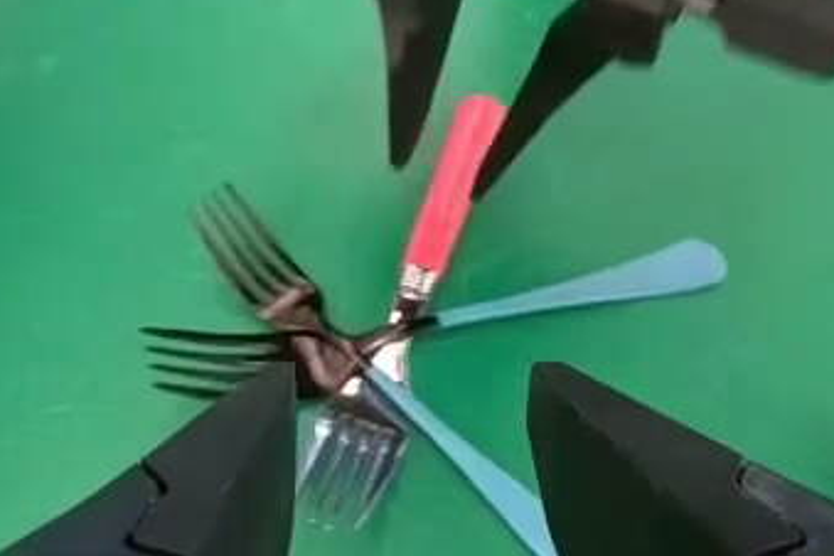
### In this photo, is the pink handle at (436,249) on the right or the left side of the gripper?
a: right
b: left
a

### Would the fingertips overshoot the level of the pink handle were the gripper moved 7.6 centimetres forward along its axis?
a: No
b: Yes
a

